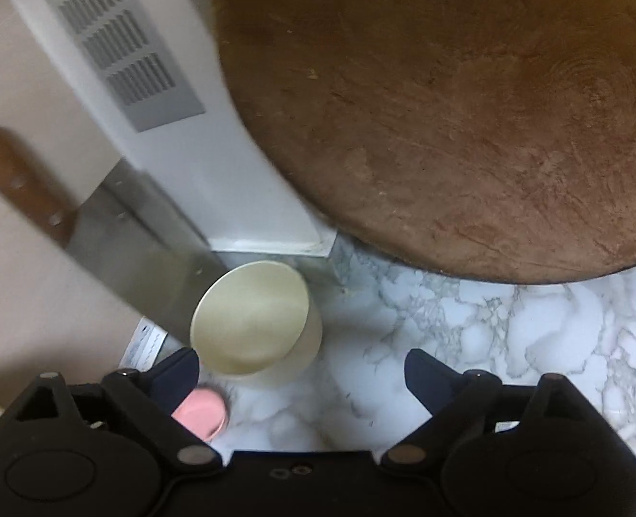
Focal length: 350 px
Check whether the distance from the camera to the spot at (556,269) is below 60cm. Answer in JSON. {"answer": true}
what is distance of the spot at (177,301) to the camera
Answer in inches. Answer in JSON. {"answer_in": 12.7}
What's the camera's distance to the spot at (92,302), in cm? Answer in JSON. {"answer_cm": 25.9}
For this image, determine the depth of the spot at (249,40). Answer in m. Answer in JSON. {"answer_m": 0.149}
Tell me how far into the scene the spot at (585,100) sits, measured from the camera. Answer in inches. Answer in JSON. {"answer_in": 5.2}
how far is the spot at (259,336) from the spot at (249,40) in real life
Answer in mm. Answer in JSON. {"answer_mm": 269}
